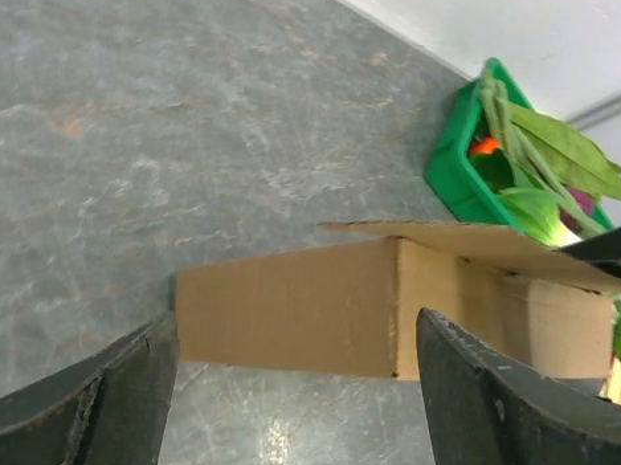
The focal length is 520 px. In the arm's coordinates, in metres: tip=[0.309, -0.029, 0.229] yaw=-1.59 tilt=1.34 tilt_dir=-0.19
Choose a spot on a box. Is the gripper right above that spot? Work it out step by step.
Box: pixel (329, 309)
Going straight down, the gripper lands at: (79, 410)
Gap right in the image ≈ 0.063 m
Gap up in the image ≈ 0.033 m
Image right, in the arm's axes = (cos(yaw), sin(yaw)) = (cos(-1.59), sin(-1.59)) = (-0.019, -1.000)
Image up, in the arm's axes = (-sin(yaw), cos(yaw)) = (1.000, -0.019)
Move = gap right × image right + gap up × image up = 0.063 × (-0.019, -1.000) + 0.033 × (1.000, -0.019) = (0.032, -0.064) m
Target = tip + move = (0.309, -0.029) + (0.032, -0.064) = (0.341, -0.093) m
Length of the move = √(0.032² + (-0.064)²) = 0.072 m
Lined up (within 0.02 m)? 0.072 ≥ 0.02, so no
